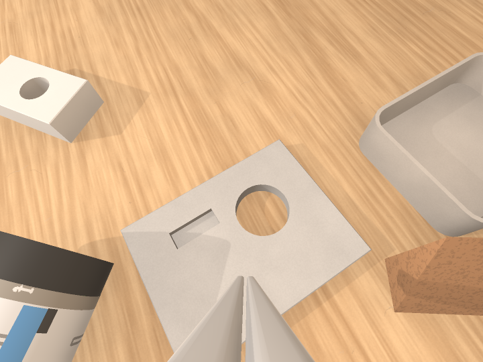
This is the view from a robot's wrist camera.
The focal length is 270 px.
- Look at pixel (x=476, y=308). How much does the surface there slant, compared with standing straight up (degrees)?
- 27 degrees
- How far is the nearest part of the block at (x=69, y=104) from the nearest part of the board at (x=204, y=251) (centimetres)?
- 8 cm
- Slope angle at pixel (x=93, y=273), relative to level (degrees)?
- 78 degrees
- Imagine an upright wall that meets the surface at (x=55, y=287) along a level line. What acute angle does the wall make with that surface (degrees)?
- 41 degrees
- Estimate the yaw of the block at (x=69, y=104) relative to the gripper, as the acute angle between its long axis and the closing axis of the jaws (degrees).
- 21 degrees
